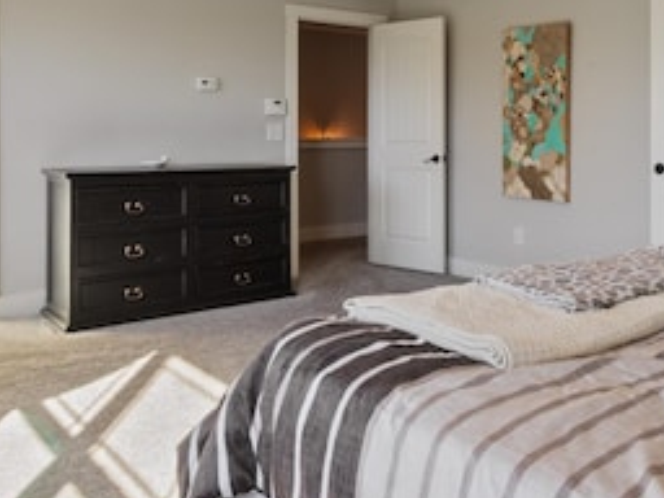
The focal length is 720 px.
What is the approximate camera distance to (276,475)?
1483mm

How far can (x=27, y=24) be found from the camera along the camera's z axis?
174 inches

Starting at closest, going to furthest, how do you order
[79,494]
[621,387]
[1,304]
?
1. [621,387]
2. [79,494]
3. [1,304]

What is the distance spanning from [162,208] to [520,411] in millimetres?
3606

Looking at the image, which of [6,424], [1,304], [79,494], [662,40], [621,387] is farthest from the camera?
[1,304]

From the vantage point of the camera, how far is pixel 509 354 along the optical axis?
1.31m

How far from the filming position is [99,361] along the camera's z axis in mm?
3707

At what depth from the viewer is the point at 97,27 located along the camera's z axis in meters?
4.62

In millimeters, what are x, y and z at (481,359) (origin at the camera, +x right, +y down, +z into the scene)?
(285, 198, 1353)

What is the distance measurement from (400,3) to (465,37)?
843mm

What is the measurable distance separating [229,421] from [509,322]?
24.4 inches

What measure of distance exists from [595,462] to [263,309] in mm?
3728

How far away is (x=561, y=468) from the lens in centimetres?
95

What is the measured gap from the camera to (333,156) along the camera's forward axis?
737 centimetres

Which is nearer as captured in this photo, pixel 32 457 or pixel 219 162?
pixel 32 457

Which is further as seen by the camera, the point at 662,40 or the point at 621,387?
the point at 662,40

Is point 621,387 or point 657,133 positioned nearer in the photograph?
point 621,387

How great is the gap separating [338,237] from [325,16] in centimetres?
258

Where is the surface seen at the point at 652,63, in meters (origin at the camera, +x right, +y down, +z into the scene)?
(1.87, -1.07, 3.82)

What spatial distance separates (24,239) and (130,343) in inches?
45.2

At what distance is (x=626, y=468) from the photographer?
0.92 metres

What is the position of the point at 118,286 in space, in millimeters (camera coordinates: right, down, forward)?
(-1151, 168, 4362)

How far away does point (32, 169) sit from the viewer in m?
4.58
